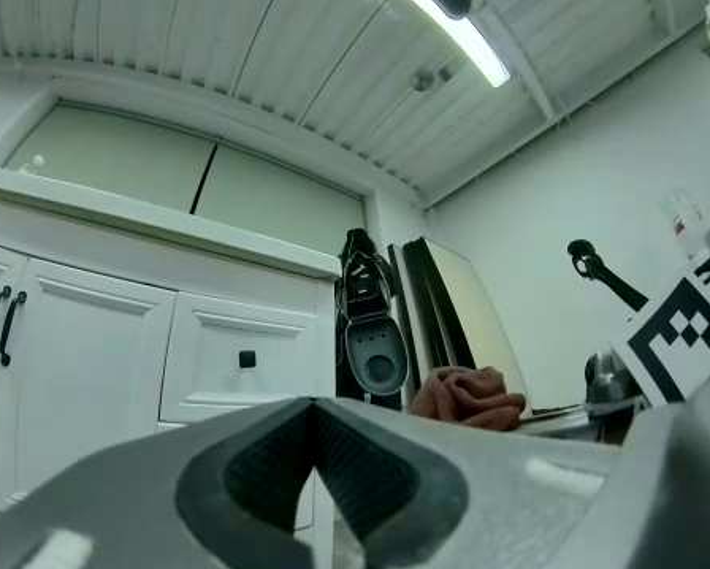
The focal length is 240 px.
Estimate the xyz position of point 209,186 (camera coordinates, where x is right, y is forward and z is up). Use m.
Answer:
(-1.171, 1.640, 0.826)

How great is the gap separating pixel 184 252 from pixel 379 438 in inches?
18.25

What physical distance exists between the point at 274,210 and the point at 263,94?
1131 mm

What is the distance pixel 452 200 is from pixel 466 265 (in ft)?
3.068

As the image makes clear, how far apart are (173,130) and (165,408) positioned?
2446mm

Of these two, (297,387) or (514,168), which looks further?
(514,168)

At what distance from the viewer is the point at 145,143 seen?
52.77 inches

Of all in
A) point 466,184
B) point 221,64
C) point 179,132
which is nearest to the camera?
point 221,64

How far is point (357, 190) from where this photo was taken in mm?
2658

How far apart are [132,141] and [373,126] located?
7.420 feet

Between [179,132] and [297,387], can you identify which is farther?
[179,132]

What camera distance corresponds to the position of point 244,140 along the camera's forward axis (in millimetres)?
1895

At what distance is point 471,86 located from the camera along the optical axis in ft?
5.748

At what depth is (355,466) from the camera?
0.262 ft

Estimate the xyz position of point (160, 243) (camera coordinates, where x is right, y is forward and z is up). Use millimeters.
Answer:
(-360, 351, 78)

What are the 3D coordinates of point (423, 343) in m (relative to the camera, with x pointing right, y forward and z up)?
(0.591, 2.017, -0.495)

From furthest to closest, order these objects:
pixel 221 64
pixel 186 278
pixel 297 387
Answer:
1. pixel 221 64
2. pixel 297 387
3. pixel 186 278

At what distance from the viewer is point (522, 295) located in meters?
2.236

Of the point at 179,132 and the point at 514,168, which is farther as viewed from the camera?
the point at 514,168

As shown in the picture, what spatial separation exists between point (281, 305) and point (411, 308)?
1734mm

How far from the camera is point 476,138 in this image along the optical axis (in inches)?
90.57

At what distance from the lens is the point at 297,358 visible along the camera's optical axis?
1.531 ft

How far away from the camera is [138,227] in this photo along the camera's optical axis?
1.020ft
